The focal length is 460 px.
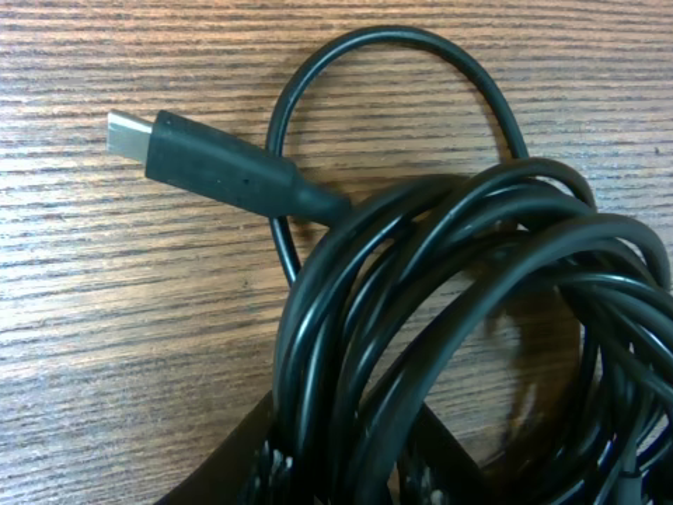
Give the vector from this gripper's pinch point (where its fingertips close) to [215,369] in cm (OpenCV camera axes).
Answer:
(-2.7, -0.9, 0.1)

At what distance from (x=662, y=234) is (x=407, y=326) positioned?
7.8cm

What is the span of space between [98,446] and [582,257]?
0.103m

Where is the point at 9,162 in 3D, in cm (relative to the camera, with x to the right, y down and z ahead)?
(-6.0, -1.7, 8.5)

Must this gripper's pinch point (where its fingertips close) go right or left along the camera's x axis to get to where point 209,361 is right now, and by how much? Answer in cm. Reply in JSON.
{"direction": "left", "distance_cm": 2.8}

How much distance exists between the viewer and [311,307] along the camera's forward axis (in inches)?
2.83

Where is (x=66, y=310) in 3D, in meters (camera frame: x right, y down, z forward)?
(-0.052, 0.011, 0.089)

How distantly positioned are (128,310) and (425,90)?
0.258 ft

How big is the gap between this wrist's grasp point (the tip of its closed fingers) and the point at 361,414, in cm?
2.3

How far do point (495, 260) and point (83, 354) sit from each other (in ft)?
0.266

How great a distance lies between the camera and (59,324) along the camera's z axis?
3.49 inches

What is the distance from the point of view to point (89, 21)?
0.281 feet

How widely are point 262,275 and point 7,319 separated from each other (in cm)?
4.8

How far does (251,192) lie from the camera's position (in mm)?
77

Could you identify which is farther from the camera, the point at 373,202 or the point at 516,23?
the point at 516,23

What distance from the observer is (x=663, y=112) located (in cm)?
11.7

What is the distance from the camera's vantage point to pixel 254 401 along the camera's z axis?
99mm

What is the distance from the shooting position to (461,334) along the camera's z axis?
0.067 m

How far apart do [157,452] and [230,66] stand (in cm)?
8.1

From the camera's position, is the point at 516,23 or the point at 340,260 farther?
the point at 516,23

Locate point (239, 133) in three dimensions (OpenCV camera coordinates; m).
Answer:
(-0.020, -0.024, 0.093)

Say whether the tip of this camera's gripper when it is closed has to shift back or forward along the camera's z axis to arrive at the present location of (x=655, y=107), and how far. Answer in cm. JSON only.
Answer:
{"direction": "forward", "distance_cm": 2.2}

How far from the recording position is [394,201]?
0.078 metres

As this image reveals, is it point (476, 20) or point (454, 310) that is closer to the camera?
point (454, 310)

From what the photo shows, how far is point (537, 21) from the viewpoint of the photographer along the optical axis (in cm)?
10.7
